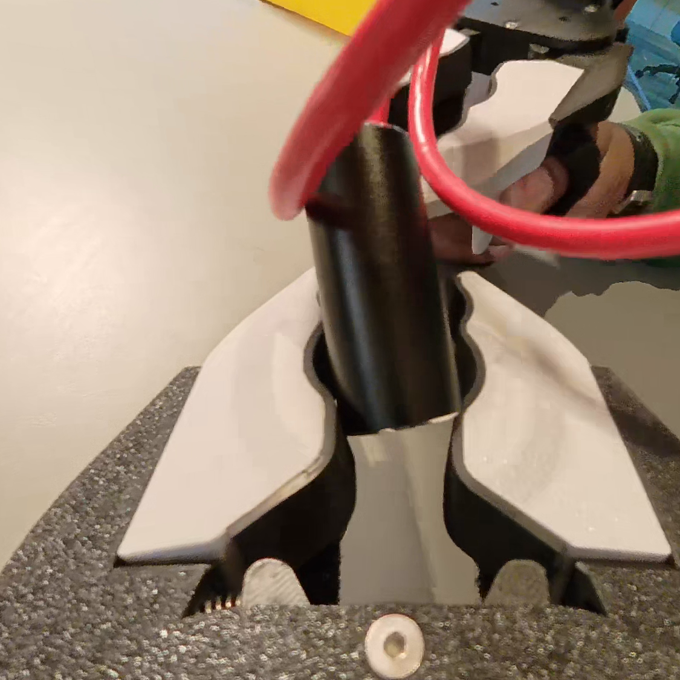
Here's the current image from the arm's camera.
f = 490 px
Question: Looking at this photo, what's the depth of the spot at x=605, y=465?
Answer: 70 millimeters

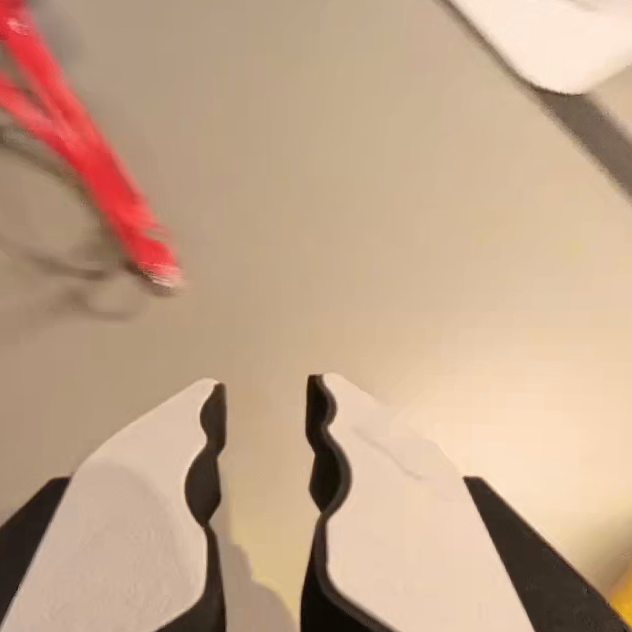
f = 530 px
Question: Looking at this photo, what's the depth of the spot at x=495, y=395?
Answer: 310 millimeters

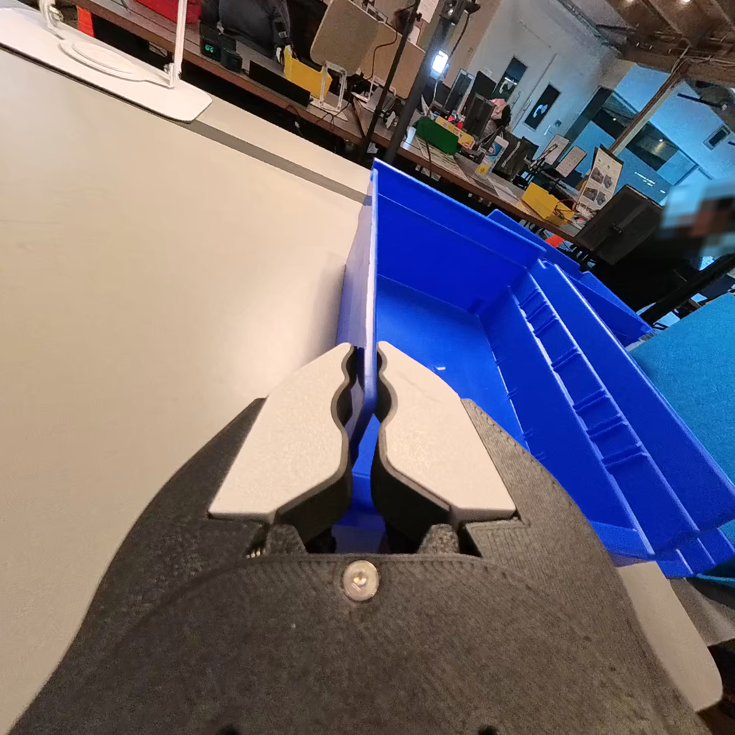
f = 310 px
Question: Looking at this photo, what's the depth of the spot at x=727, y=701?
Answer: 392 millimeters

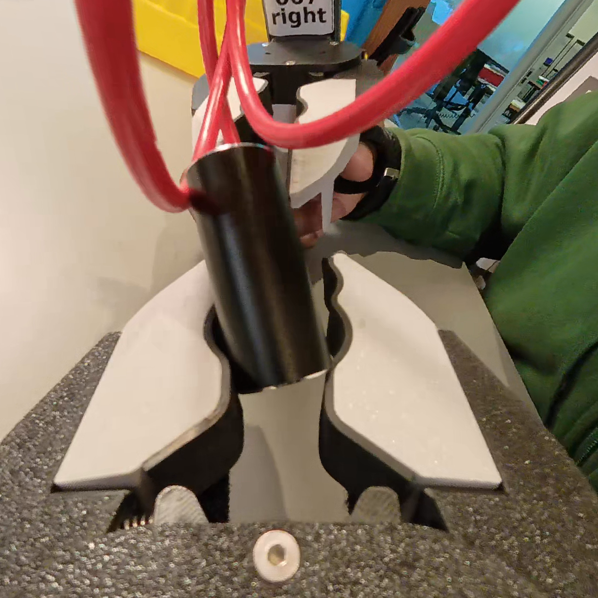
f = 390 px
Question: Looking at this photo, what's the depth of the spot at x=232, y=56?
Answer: 127 millimeters

